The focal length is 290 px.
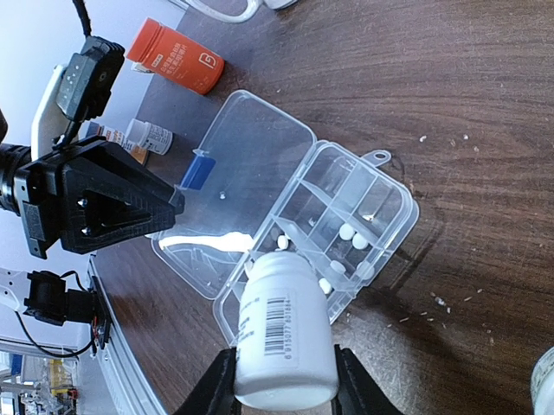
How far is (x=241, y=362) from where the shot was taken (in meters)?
0.075

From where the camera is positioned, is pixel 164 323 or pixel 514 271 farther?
pixel 164 323

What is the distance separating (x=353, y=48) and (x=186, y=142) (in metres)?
0.222

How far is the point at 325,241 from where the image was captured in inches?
5.76

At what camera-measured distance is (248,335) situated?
0.266 ft

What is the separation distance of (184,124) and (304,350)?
336 mm

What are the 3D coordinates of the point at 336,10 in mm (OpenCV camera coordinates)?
(44, -156, 198)

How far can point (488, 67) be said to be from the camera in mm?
107

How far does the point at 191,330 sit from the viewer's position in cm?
22.4

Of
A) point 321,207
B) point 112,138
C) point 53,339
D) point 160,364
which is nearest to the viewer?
point 321,207

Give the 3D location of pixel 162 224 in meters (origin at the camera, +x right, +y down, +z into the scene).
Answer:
(-0.078, 0.012, 0.181)

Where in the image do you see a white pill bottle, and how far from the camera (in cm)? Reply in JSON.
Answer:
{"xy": [286, 333], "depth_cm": 7.7}

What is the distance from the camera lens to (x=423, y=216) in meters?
0.119

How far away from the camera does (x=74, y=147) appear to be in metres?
0.170

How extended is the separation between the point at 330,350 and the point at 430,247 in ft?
0.214

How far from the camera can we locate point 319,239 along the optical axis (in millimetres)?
148

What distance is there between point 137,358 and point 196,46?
37.5 cm

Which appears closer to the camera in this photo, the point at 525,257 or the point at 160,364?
the point at 525,257

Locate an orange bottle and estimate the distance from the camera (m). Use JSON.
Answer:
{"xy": [173, 65], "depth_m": 0.276}
